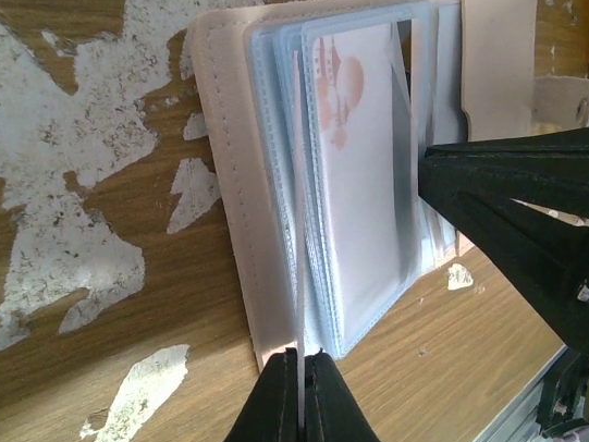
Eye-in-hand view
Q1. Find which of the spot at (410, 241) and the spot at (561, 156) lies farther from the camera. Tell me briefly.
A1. The spot at (410, 241) lies farther out.

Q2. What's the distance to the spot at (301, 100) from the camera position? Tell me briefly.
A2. I'd say 9.8 centimetres.

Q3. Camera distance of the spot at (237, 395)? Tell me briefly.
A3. About 12.7 centimetres.

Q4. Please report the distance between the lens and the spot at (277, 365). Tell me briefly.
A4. That's 8.5 centimetres.

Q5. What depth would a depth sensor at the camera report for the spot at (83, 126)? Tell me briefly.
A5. Roughly 8.3 centimetres.

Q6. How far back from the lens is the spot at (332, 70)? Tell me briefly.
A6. Around 10.1 centimetres.

